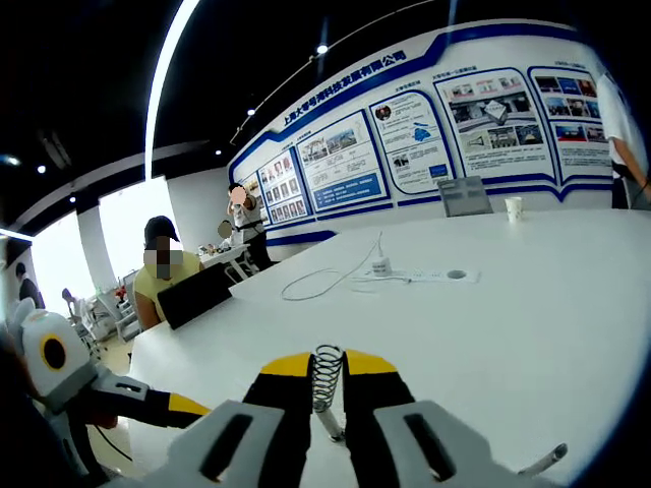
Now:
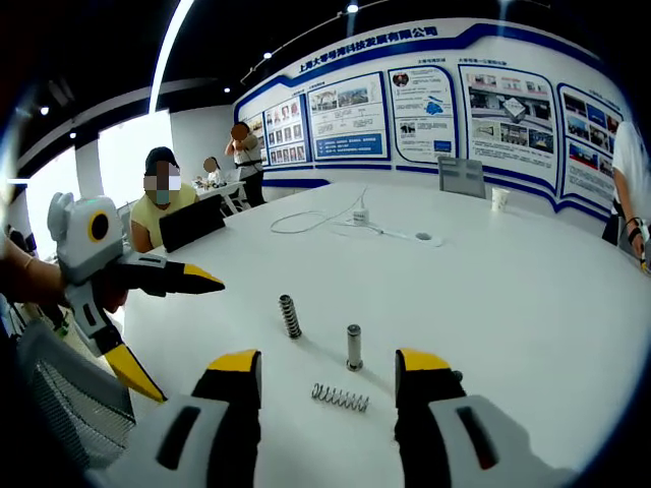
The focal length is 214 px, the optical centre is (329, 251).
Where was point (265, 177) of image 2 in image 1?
[269, 237]
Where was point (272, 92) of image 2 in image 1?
[262, 149]
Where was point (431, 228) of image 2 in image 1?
[460, 262]
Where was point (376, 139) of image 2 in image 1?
[373, 179]
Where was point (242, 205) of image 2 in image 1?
[250, 268]
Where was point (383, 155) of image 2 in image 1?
[383, 194]
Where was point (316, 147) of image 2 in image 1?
[315, 199]
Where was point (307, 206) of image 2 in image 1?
[318, 264]
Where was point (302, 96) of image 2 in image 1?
[292, 149]
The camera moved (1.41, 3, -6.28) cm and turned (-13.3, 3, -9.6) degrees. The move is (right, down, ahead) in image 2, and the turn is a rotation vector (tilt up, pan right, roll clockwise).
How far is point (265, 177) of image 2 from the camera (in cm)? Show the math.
In image 1: (269, 237)
Lens distortion: small
With the camera's turn undone = (269, 237) rotated by (13.3, -3, 9.6) degrees = (261, 173)
Parallax in x = 261 - 265 = -4 px, too small to triangulate
Estimated depth ≈ 387.4 cm
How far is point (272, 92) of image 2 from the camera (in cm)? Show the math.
In image 1: (262, 149)
Lens distortion: too large to triangulate
Estimated depth ≈ 277.2 cm
